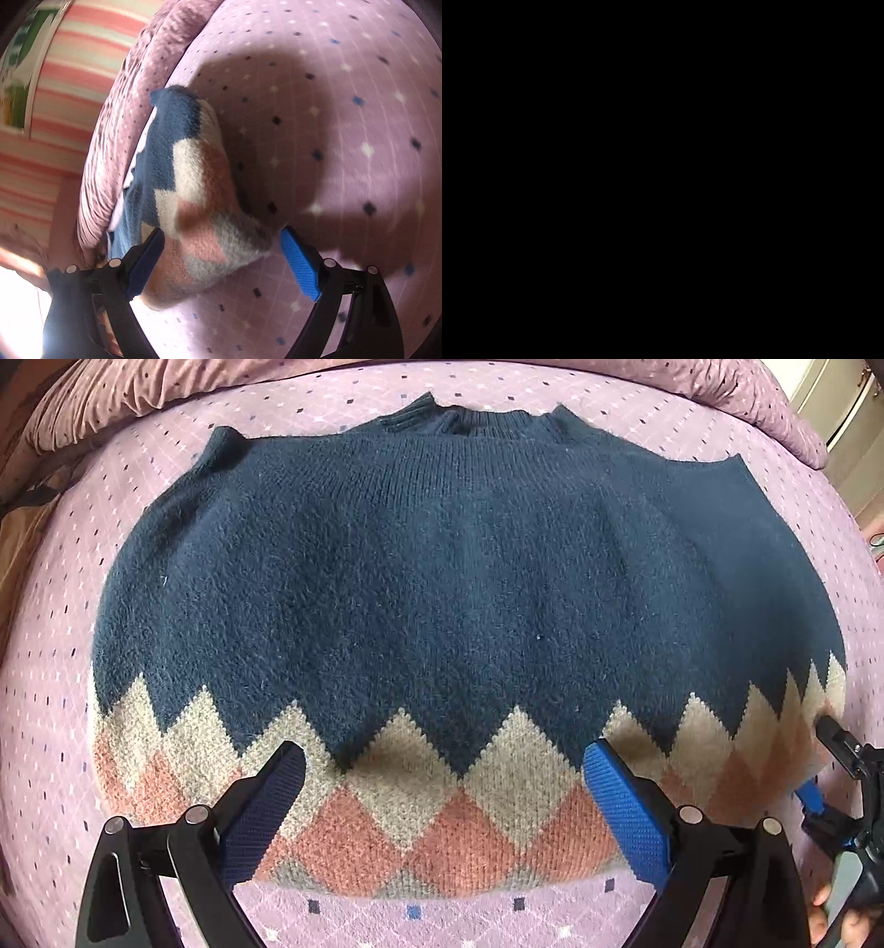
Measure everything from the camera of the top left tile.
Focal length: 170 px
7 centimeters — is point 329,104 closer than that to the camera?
no
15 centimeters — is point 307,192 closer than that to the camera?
yes
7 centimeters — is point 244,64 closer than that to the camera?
no
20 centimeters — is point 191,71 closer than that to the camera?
no
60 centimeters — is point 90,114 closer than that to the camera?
no
